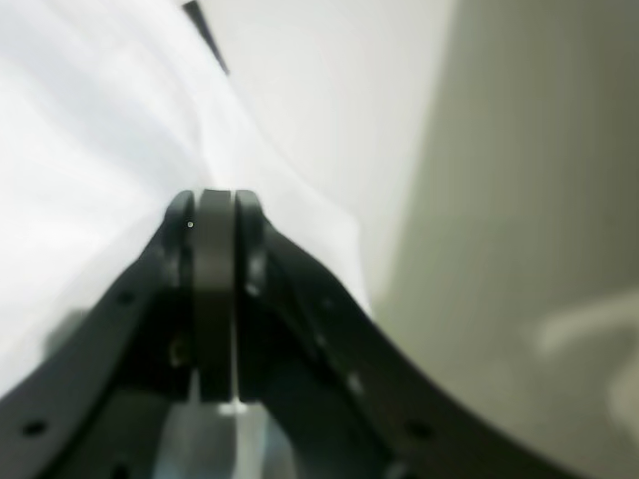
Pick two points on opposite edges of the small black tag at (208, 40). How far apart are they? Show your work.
True size ≈ 1.7 cm
Edges: (188, 1), (224, 72)
Size in pixels = √((224 − 188)² + (72 − 1)²) = 80 px
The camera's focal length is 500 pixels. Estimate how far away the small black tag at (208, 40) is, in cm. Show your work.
Distance from the camera = focal length × true size ÷ size in pixels = 500 × 1.7 ÷ 80 = 10.6 cm
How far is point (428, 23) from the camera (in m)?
0.134
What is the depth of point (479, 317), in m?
0.137
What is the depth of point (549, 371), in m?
0.145
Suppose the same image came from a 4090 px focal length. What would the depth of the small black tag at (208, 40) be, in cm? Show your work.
Distance from the camera = focal length × true size ÷ size in pixels = 4090 × 1.7 ÷ 80 = 86.9 cm
